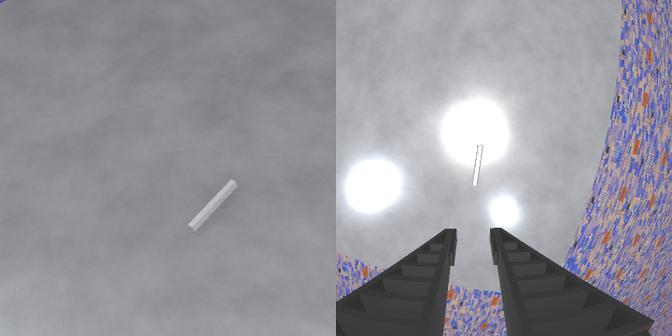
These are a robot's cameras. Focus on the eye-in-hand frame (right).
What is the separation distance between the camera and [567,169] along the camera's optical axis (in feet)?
1.226

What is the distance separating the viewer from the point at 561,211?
38.9cm

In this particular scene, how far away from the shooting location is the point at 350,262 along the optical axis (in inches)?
42.64

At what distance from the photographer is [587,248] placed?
4.095 feet

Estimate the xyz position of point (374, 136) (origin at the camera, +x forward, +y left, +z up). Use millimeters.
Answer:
(320, 211, 52)

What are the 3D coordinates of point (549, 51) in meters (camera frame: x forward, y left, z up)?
(0.328, -0.079, 0.188)

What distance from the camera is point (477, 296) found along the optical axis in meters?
1.229

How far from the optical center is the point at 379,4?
0.884 feet

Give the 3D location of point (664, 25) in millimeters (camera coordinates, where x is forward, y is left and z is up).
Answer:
(1020, -1131, 938)

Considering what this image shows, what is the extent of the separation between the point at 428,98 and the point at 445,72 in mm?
49

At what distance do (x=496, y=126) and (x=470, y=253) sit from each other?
9.05 inches

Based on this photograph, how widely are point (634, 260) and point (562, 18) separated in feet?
5.297

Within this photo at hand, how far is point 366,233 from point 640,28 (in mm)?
1619

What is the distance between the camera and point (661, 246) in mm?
1361

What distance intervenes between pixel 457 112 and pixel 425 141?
0.068 m

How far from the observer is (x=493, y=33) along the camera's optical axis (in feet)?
1.020

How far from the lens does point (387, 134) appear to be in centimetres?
32.3
